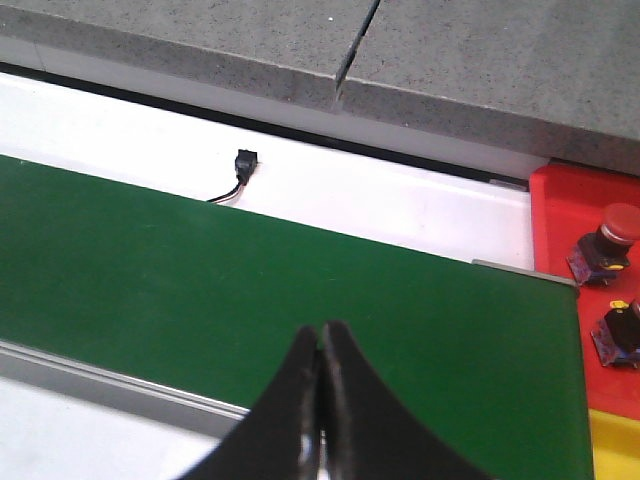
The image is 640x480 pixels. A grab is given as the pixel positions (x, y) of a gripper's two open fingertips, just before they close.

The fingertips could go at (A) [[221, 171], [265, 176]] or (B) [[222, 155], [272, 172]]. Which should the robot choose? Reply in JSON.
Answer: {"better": "B", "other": "blocked"}

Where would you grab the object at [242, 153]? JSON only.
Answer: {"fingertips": [[217, 157], [275, 173]]}

